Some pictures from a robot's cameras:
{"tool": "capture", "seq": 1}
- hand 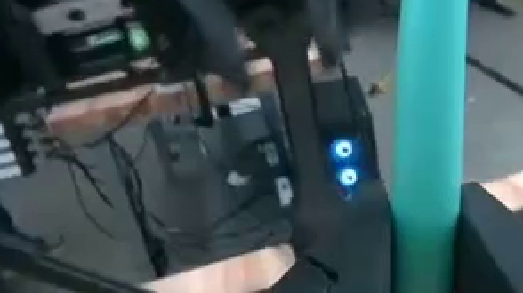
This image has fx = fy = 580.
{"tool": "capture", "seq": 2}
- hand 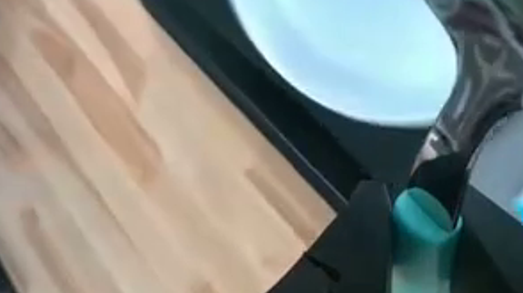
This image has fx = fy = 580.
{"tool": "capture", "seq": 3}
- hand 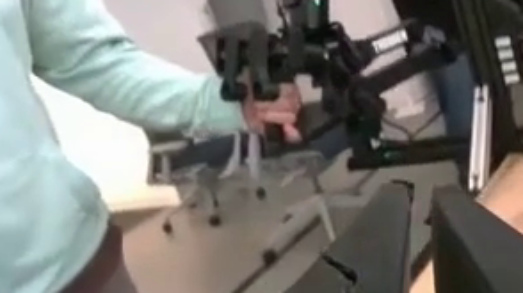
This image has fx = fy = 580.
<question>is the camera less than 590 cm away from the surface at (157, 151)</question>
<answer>Yes.</answer>
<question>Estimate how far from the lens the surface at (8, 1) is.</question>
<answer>It's roughly 64.8 cm from the lens.</answer>
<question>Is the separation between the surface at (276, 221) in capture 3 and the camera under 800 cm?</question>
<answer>Yes.</answer>
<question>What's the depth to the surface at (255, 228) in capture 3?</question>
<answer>It's about 358.7 cm away.</answer>
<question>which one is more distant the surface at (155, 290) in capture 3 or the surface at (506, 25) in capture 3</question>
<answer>The surface at (155, 290) in capture 3 sits farther back.</answer>
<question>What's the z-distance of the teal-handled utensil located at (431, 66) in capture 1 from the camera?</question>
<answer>8.1 cm, roughly.</answer>
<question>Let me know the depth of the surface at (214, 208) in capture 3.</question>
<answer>Roughly 433.4 cm from the viewpoint.</answer>
